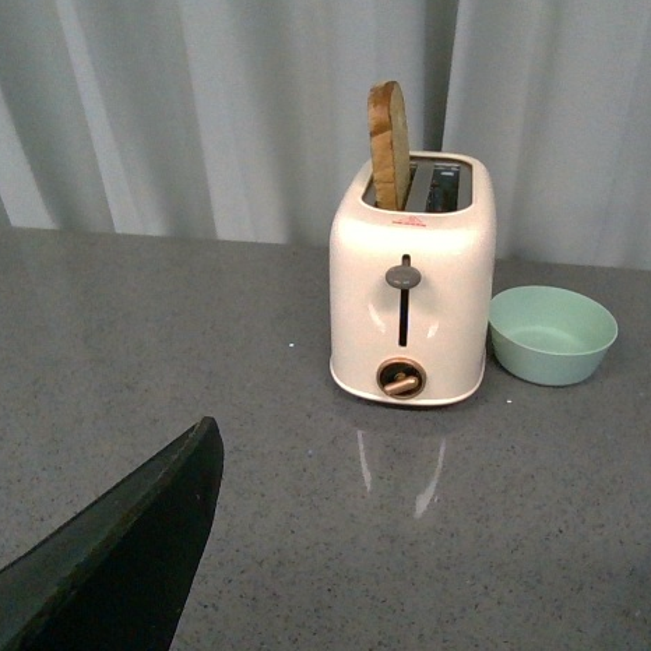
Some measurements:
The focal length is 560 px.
| claw tip to the cream toaster seen at (412, 267) distance | 28.1 cm |
| fingertip advance needed to reach the bread slice seen at (387, 127) | 34.9 cm |
